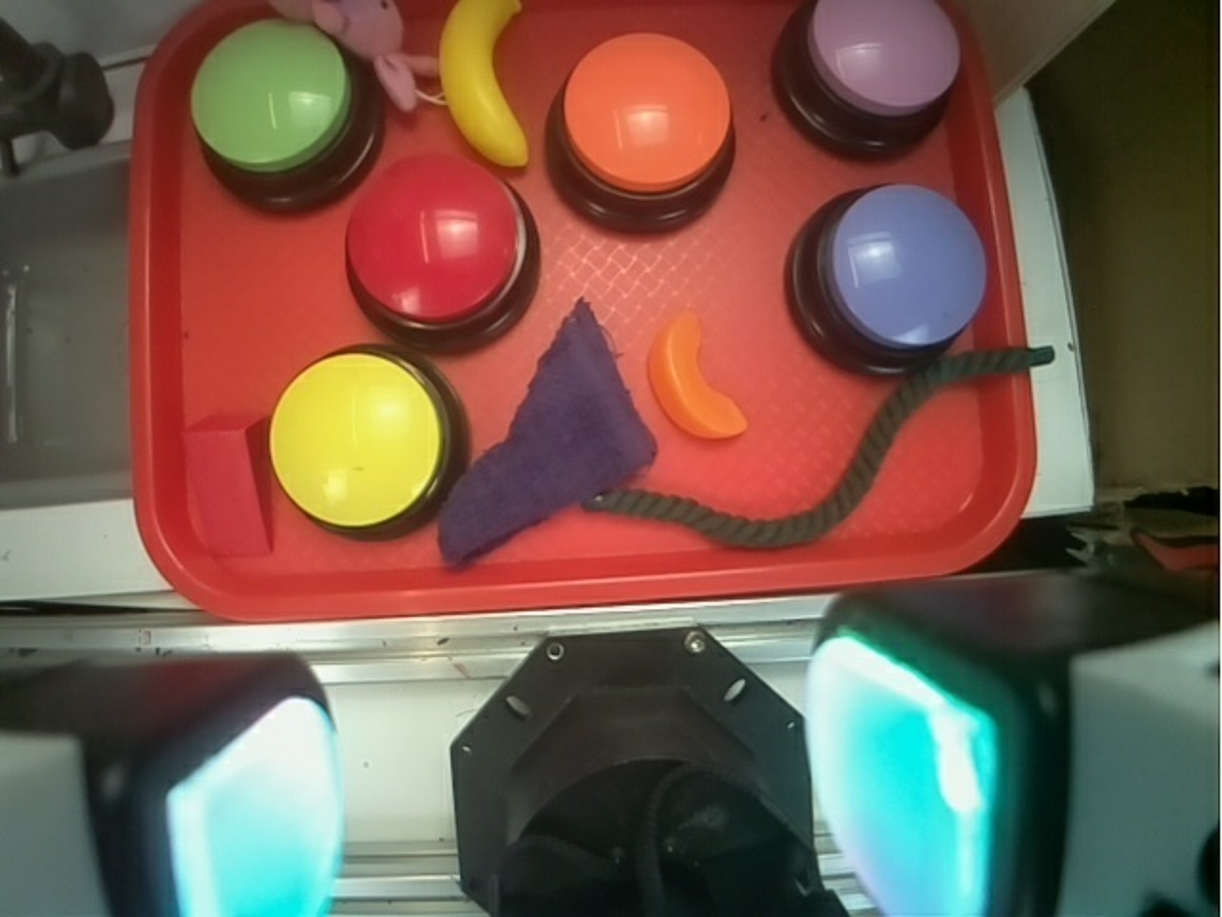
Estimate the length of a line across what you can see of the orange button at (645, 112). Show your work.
Actual size ≈ 7.2 cm
Opposite edges: (566, 126), (730, 99)
Size in pixels = √((730 − 566)² + (126 − 99)²) = 166 px
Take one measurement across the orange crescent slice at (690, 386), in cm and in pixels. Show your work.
Actual size ≈ 5.6 cm
Opposite edges: (662, 329), (717, 440)
Size in pixels = √((717 − 662)² + (440 − 329)²) = 124 px
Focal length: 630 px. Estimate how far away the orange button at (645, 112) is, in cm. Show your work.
Depth = focal length × actual size ÷ size in pixels = 630 × 7.2 ÷ 166 = 27.3 cm
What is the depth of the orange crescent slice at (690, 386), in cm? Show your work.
Depth = focal length × actual size ÷ size in pixels = 630 × 5.6 ÷ 124 = 28.5 cm
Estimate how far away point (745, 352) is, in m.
0.296
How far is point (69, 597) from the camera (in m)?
0.307
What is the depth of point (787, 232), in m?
0.298
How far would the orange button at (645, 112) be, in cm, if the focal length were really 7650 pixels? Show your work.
Depth = focal length × actual size ÷ size in pixels = 7650 × 7.2 ÷ 166 = 331.8 cm
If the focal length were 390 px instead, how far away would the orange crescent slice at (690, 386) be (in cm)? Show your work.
Depth = focal length × actual size ÷ size in pixels = 390 × 5.6 ÷ 124 = 17.6 cm
